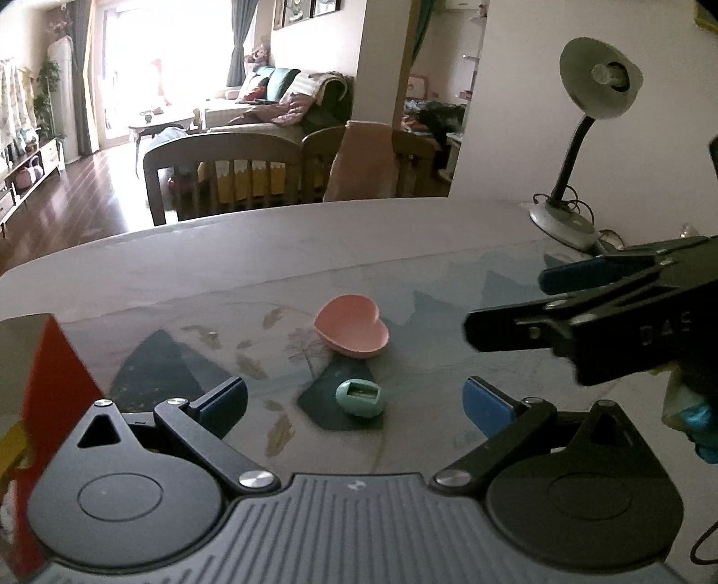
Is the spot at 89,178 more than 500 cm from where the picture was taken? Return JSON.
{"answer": false}

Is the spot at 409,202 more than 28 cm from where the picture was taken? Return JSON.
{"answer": true}

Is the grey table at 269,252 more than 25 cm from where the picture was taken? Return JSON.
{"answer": true}

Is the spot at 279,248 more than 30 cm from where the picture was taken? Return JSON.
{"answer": true}

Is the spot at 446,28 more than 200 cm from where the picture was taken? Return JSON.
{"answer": true}

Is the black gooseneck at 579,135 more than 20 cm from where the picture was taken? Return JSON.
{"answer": true}

